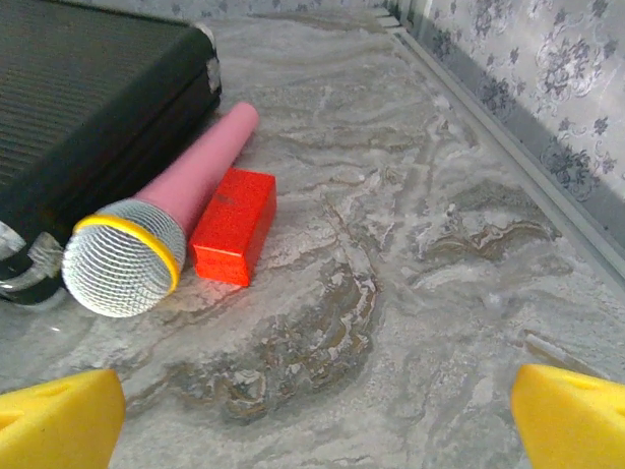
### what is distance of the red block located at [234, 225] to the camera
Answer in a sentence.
From the lens, the red block located at [234, 225] is about 20.5 cm away.

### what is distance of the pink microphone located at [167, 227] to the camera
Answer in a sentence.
From the lens, the pink microphone located at [167, 227] is about 18.9 cm away.

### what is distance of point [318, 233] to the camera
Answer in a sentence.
From the lens, point [318, 233] is about 24.2 cm away.

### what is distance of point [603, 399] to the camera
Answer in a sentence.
From the lens, point [603, 399] is about 7.2 cm away.

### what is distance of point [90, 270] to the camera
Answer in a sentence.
From the lens, point [90, 270] is about 16.9 cm away.

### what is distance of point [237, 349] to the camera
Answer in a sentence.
From the lens, point [237, 349] is about 19.3 cm away.

